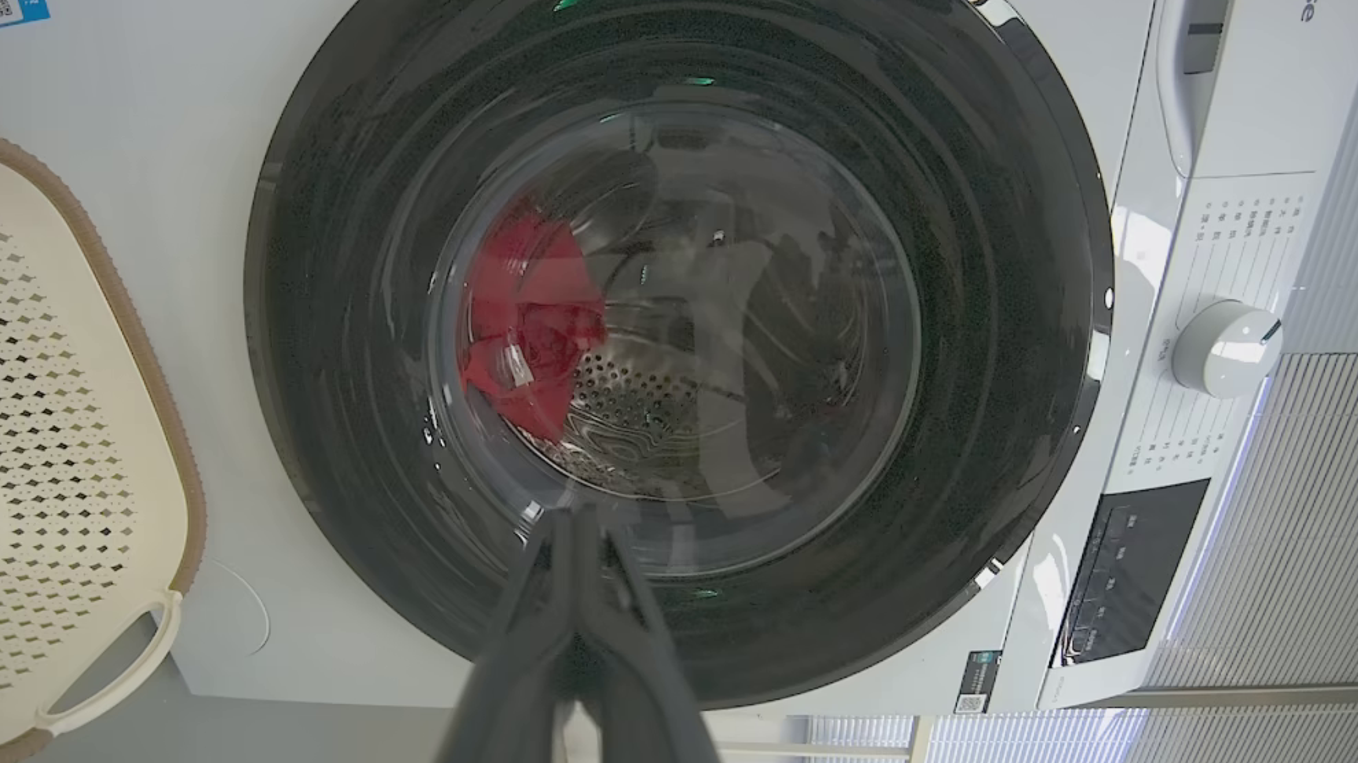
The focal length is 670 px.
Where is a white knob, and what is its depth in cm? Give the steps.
Position in the image: (1228, 346)
Opposite edges: (1210, 394), (1244, 305)
Span in pixels = √((1244 − 1210)² + (394 − 305)²) = 95 px
Physical span ≈ 5.0 cm
Depth = focal length × physical span ÷ span in pixels = 670 × 5.0 ÷ 95 = 35.3 cm
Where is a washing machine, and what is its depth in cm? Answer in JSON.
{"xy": [891, 319], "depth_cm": 37.3}
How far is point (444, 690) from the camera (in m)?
0.520
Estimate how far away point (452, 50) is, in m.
0.299
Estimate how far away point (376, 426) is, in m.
0.389
